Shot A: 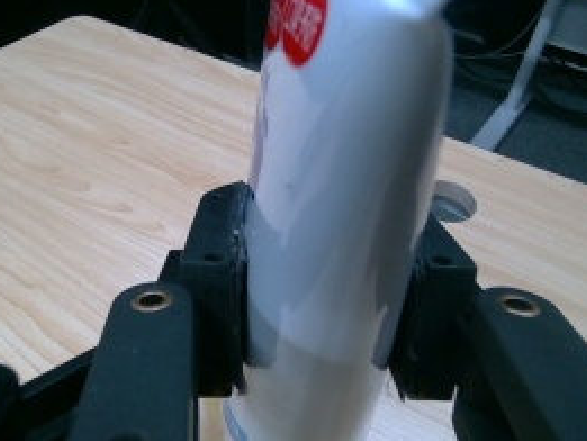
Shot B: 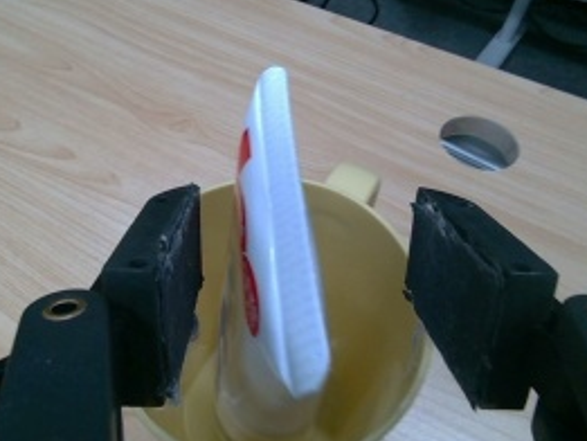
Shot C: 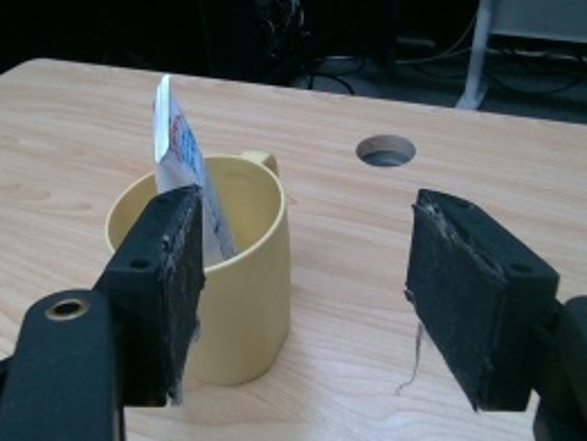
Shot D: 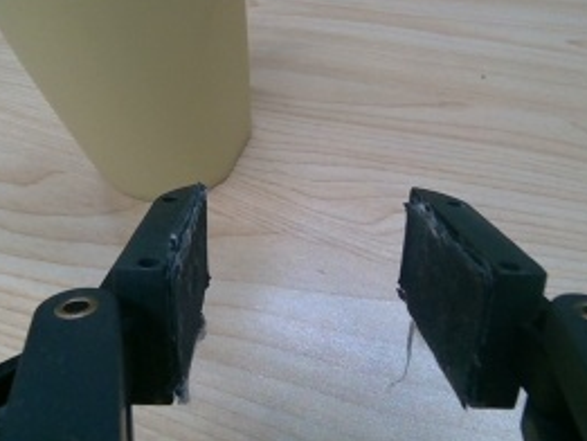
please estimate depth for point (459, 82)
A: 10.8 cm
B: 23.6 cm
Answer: B
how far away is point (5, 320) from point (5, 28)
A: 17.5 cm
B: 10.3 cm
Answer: B
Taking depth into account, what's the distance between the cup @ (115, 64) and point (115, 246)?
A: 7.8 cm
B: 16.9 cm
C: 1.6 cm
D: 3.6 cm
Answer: A
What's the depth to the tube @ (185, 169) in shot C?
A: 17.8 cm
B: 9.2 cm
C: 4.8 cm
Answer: A
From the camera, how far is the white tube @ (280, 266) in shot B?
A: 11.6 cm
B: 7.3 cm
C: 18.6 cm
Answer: B
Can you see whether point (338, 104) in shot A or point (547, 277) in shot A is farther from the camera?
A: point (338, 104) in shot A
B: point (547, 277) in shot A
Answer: B
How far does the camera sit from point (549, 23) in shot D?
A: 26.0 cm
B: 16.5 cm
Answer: A
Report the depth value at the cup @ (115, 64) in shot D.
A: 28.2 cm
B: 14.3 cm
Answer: B
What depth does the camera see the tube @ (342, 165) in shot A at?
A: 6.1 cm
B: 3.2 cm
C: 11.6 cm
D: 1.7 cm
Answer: A
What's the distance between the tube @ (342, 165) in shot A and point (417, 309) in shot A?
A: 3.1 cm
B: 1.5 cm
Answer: A
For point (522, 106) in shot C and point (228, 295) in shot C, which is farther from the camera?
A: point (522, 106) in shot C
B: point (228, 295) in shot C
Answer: A
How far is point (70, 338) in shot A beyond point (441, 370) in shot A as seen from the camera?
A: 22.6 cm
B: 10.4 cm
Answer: A
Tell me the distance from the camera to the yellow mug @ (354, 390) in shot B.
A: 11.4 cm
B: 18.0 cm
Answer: B
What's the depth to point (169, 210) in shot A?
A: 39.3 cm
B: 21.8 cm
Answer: A
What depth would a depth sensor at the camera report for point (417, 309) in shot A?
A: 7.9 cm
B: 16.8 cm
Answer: A
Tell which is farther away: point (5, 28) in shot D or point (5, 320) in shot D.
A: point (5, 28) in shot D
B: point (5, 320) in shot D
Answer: B
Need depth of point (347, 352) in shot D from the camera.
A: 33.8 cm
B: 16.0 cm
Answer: B
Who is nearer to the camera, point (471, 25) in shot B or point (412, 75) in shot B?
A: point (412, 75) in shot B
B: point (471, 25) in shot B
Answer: A
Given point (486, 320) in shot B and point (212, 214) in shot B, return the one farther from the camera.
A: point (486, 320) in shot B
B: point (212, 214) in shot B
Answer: B
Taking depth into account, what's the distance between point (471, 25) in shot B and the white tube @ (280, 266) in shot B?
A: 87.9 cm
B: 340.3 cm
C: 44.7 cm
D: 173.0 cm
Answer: D
